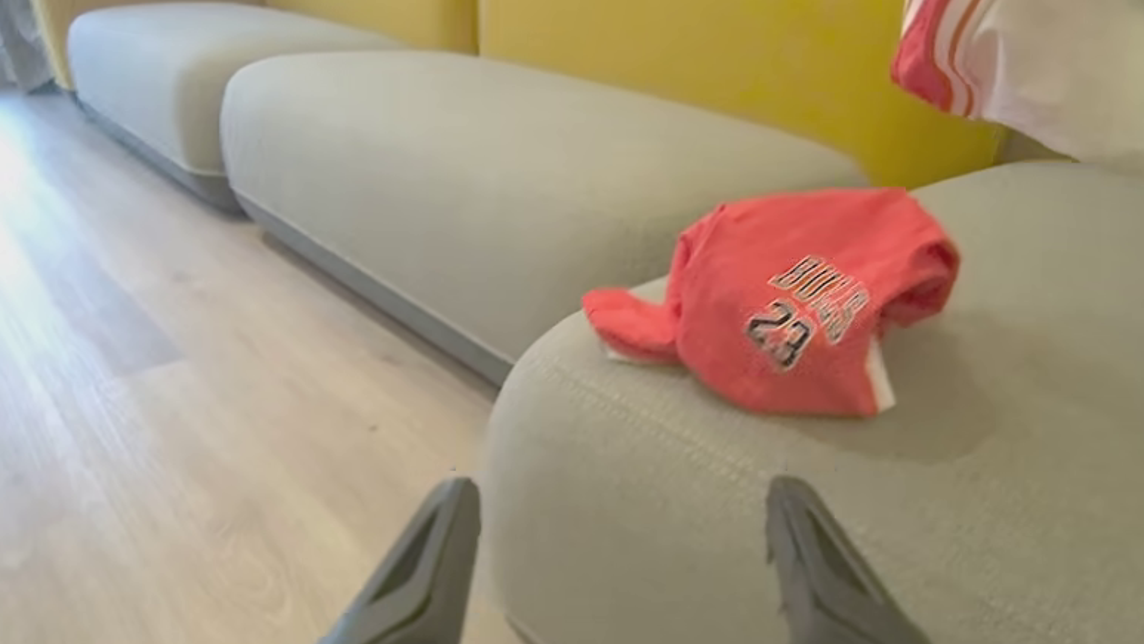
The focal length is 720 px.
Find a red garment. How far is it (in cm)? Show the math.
Position in the image: (805, 267)
Endpoints: (771, 197), (771, 412)
Size in pixels = 412 - 197 = 215 px
Real size ≈ 11.7 cm
Depth = focal length * real size / size in pixels = 720 * 11.7 / 215 = 39.2 cm
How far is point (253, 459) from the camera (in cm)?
90.5
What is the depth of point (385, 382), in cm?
107.6
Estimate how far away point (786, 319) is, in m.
0.376
